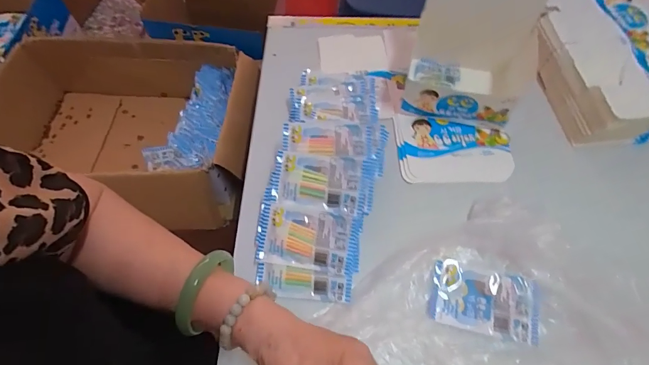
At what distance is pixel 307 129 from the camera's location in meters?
0.432

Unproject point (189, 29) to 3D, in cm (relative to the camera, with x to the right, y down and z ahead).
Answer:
(-32.7, -37.1, 87.8)

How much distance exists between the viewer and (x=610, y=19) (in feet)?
1.679

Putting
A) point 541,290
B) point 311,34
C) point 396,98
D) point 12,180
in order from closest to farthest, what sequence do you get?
point 12,180 → point 541,290 → point 396,98 → point 311,34

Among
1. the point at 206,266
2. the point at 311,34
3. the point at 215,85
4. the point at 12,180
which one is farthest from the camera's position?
the point at 215,85

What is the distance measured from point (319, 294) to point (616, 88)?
0.444 meters

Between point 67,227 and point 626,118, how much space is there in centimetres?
58.9

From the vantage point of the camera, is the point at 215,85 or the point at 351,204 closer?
the point at 351,204

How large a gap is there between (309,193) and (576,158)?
420 mm

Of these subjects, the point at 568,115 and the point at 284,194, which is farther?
the point at 568,115

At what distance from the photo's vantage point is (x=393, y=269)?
0.397 metres

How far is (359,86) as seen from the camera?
0.492 meters

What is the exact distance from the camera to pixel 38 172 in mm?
275

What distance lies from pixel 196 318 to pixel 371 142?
0.851 feet

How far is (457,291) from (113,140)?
75.4 cm

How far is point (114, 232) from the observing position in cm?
32.1

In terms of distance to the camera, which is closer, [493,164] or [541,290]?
[541,290]

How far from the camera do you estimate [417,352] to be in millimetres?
363

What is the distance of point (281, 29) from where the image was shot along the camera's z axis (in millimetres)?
599

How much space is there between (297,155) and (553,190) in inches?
16.77

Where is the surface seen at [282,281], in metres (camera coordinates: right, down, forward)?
(-0.045, 0.107, 0.395)

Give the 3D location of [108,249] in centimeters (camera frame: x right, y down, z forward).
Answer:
(-18.6, 5.7, 31.2)

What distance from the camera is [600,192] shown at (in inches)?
21.21
